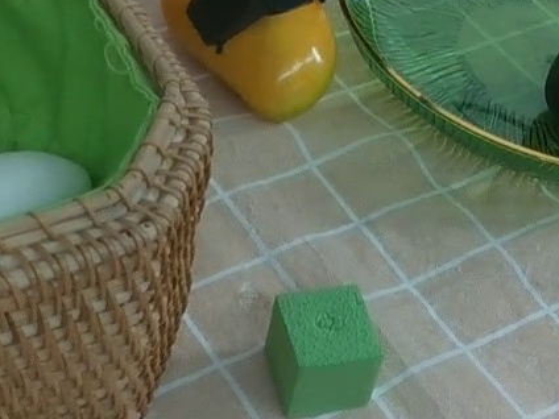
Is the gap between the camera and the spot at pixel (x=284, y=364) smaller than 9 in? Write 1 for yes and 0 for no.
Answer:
0
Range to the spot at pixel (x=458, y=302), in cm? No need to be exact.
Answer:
roughly 53 cm
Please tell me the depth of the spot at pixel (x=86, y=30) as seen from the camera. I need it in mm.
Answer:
roughly 424 mm
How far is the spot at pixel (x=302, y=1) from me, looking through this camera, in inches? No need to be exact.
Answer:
roughly 20 in
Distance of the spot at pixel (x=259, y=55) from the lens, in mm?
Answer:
roughly 555 mm
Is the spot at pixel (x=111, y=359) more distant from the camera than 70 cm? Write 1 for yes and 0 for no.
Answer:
0
